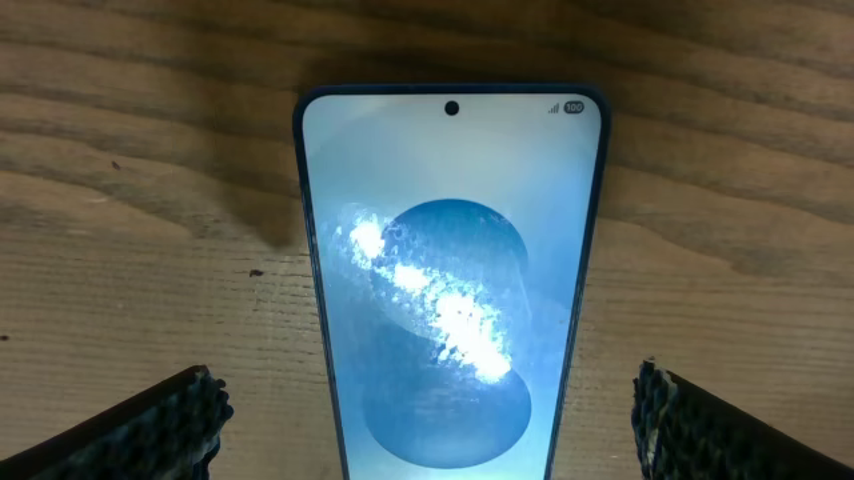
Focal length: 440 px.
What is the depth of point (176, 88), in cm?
10.5
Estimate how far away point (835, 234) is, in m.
0.126
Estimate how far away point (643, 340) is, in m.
0.141
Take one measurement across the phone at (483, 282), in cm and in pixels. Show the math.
Actual size ≈ 7.5 cm
Edges: (315, 282), (583, 282)
Apparent size = 583 - 315 = 268 px
